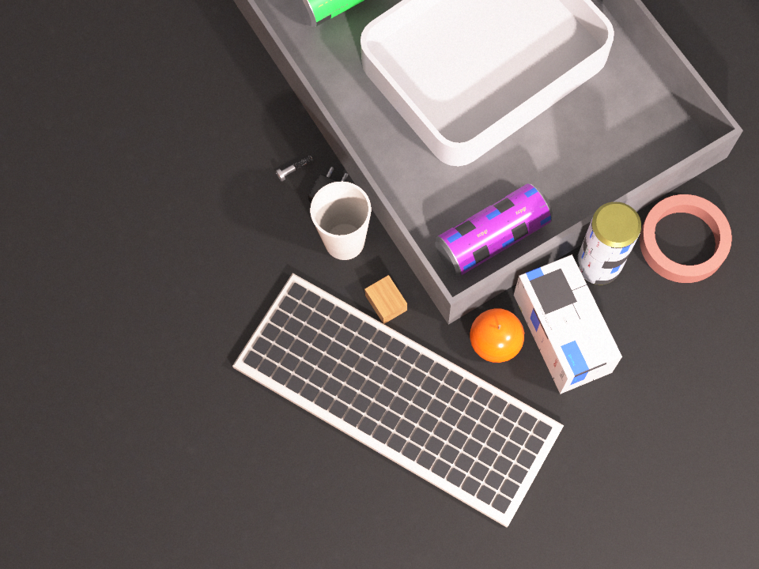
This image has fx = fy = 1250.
| the bin seen at (481, 65) camera depth | 1.5 m |
| the can seen at (493, 229) depth value | 1.4 m |
| dist the spot at (583, 266) to the bin seen at (481, 65) | 0.3 m |
| depth to the box seen at (566, 324) | 1.4 m |
| viewer distance to the spot at (534, 460) | 1.4 m |
| depth of the spot at (229, 111) | 1.5 m |
| the can seen at (493, 229) → the spot at (413, 408) length | 0.2 m |
